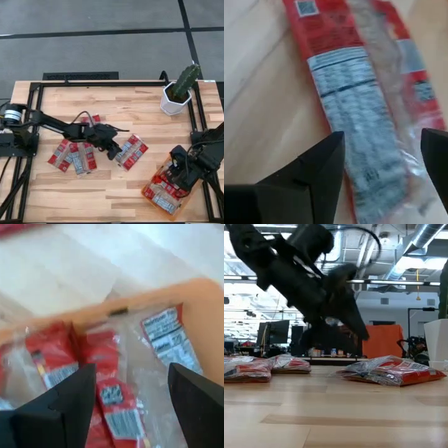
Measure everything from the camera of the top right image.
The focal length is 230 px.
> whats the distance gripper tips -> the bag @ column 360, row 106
It's 37 mm.
